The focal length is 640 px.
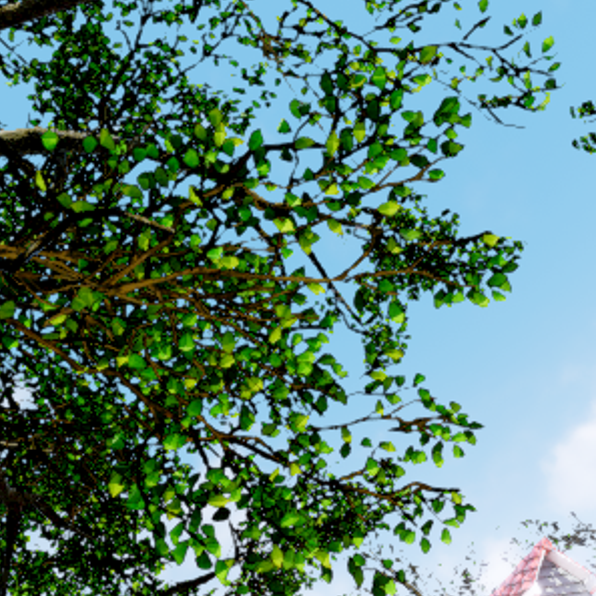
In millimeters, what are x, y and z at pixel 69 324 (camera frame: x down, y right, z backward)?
(228, -1800, -5466)

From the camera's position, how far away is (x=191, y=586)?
12053mm

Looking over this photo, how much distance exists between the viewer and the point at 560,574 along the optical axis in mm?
15151

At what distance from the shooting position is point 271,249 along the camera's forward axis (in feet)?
15.6

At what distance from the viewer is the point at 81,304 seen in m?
4.16

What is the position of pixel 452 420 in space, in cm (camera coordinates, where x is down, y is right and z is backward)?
(104, 133, -527)

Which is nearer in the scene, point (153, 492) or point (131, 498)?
point (131, 498)

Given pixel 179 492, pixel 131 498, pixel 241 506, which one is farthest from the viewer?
pixel 241 506

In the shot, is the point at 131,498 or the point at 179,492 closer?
the point at 131,498

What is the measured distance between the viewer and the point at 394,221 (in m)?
13.3

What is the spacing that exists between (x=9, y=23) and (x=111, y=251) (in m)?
4.05

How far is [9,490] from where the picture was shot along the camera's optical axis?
9.03 m

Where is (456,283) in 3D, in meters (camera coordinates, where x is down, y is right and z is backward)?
(-0.09, 1.07, -4.19)

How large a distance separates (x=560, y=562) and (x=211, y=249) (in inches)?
575

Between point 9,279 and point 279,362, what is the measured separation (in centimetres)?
214

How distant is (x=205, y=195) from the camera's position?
4.35 metres

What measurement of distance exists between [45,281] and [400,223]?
6.85m

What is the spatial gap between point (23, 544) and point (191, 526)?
696cm

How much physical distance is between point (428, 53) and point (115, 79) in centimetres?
736

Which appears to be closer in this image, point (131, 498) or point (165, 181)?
point (131, 498)

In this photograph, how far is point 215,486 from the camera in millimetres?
4486

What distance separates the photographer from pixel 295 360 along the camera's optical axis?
14.7 ft

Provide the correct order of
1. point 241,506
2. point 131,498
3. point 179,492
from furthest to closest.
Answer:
point 241,506 → point 179,492 → point 131,498
